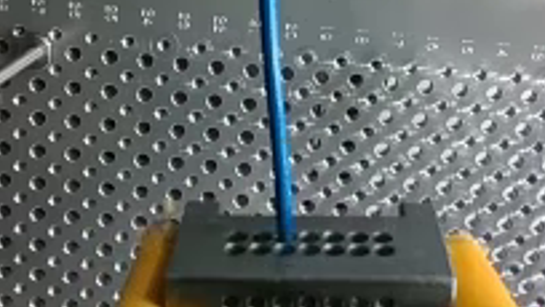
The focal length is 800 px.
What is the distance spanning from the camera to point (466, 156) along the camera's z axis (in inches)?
18.46

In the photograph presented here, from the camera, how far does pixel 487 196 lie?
47.7cm

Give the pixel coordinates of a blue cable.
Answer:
(273,38)

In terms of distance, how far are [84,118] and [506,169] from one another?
0.248m

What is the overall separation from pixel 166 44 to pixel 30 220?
137 millimetres

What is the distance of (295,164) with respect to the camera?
47.3 cm

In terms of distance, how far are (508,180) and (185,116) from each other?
0.637 feet

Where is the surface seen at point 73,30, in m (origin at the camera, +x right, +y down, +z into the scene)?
(-0.110, -0.068, 0.450)

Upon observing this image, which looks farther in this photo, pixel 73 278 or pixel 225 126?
pixel 73 278

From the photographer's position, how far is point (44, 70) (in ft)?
1.500

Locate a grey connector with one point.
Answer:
(311, 265)

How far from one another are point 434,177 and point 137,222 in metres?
0.181

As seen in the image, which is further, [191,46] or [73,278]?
[73,278]

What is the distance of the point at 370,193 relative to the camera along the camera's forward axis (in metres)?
0.479

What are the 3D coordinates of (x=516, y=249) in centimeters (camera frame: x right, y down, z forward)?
(14.9, 5.9, 48.8)

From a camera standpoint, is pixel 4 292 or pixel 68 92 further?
pixel 4 292

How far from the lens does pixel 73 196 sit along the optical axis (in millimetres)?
482

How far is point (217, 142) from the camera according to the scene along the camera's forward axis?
18.49 inches

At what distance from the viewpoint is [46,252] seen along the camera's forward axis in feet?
1.624
